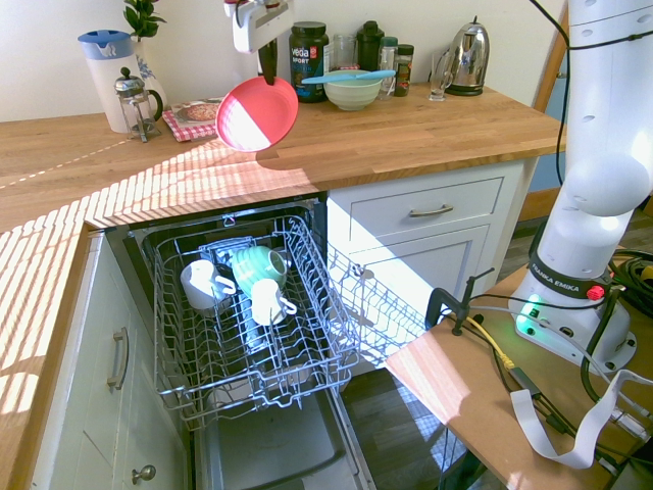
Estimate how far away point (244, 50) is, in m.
0.765
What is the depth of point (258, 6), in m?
0.754
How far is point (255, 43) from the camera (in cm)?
77.6
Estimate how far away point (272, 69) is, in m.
0.878
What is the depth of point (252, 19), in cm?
74.4
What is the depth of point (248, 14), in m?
0.731
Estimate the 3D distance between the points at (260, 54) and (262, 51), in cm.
1.1
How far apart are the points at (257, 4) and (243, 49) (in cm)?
8.9
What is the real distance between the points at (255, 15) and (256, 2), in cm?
2.7
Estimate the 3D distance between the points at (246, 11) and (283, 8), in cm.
13.3
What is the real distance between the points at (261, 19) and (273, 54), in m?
0.092
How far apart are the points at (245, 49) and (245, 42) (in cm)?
1.3
